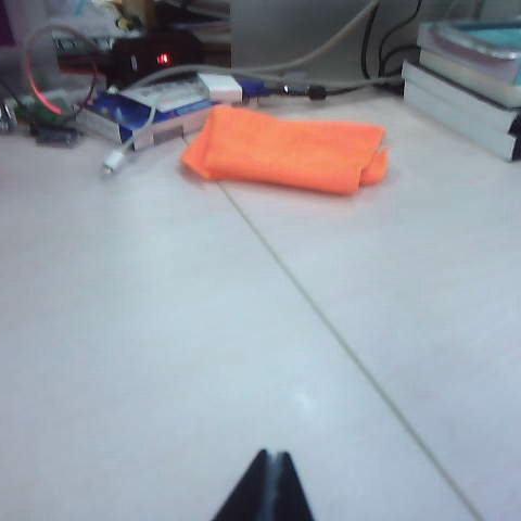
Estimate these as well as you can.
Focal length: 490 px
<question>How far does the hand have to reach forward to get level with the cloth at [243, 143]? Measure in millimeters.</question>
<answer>420 millimeters</answer>
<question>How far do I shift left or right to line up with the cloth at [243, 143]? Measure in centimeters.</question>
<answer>7.3 centimeters to the left</answer>
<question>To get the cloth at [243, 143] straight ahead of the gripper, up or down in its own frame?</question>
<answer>down</answer>
